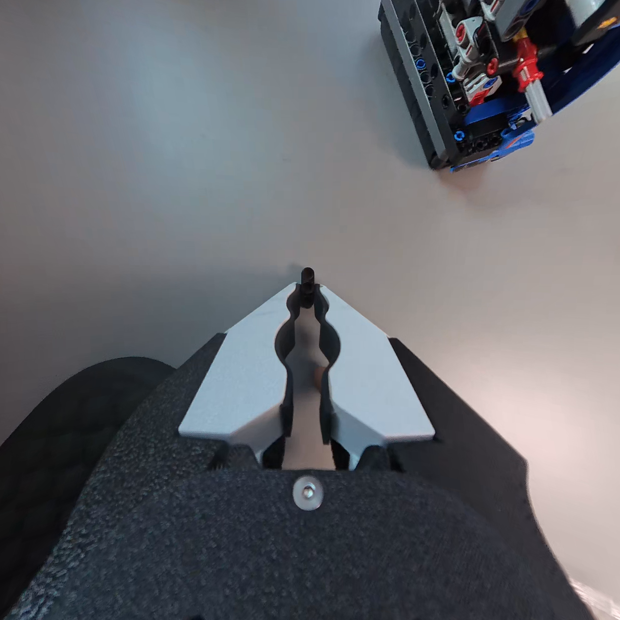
depth of point (68, 5)
Answer in a sentence.
The depth is 15.9 centimetres.
Point (68, 366) — depth? Answer in a sentence.
Point (68, 366) sits about 14.7 centimetres away.
Estimate the true distance between point (92, 279) and point (44, 173). Tell me briefly.
Around 6.9 centimetres, point to point.
What's the camera depth reading for point (445, 315)? Tell me briefly.
Maybe 15.8 centimetres.
